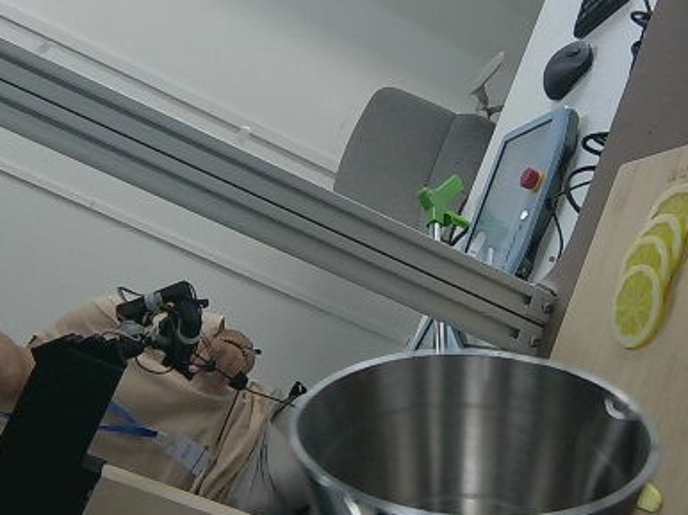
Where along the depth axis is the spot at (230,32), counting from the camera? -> About 2.70 meters.
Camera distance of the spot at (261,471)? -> About 1.69 meters.
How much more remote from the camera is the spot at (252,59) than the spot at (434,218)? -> About 1.41 meters.
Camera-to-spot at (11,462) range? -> About 1.21 meters.
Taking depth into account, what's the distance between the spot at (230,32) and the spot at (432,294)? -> About 2.18 meters.
